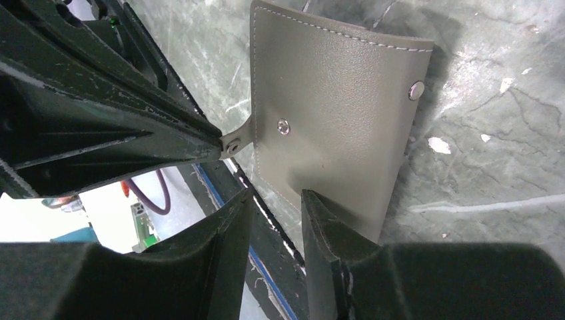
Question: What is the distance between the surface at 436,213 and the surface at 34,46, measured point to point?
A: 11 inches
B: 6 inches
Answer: B

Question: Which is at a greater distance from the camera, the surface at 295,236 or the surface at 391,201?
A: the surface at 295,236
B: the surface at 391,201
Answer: A

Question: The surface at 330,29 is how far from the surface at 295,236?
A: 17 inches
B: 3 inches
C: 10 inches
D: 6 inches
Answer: D

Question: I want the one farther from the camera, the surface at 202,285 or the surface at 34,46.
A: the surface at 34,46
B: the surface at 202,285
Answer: A

